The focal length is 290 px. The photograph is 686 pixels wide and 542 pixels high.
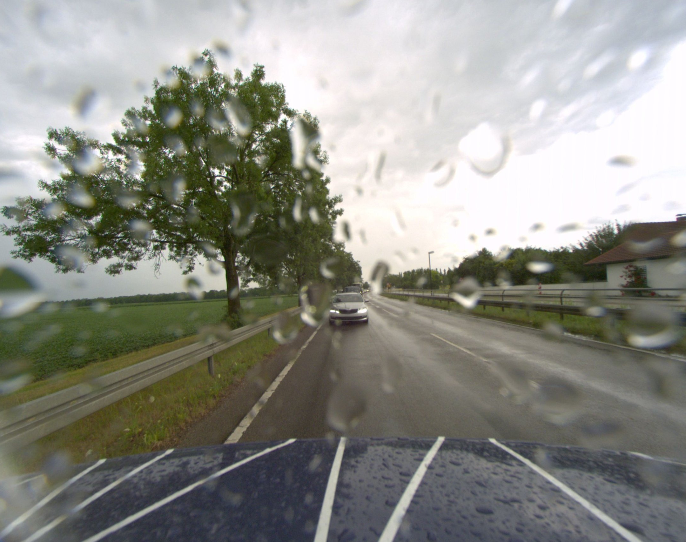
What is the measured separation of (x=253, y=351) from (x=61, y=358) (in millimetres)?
11826

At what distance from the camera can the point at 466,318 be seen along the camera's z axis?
14685 mm

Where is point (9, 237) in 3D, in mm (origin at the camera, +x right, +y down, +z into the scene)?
(-10944, -1061, 9673)

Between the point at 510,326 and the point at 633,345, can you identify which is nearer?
the point at 633,345

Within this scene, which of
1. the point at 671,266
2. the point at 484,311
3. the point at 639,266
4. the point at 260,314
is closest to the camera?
the point at 484,311

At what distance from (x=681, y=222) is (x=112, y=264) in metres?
50.6

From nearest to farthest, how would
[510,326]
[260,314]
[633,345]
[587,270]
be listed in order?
[633,345], [510,326], [587,270], [260,314]

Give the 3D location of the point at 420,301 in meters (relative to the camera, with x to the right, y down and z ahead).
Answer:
(7.68, 3.08, 28.38)

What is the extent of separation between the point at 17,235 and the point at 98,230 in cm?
241

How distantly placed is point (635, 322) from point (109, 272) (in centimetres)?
1985

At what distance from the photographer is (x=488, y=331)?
1020cm

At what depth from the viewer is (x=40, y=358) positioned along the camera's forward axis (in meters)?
13.4

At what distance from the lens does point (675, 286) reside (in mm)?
19162

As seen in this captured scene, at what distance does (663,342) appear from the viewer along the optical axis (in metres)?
6.80

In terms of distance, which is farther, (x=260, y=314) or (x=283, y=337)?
(x=260, y=314)

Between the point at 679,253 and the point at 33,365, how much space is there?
35.6 meters

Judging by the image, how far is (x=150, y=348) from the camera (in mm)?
16140

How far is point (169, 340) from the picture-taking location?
18.2 meters

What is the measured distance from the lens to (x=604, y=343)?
24.7 feet

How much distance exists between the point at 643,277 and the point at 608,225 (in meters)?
10.5

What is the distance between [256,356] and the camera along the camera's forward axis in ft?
22.7

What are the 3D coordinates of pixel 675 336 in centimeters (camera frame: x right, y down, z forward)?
(867, 171, 737)

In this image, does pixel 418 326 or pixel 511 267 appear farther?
pixel 511 267
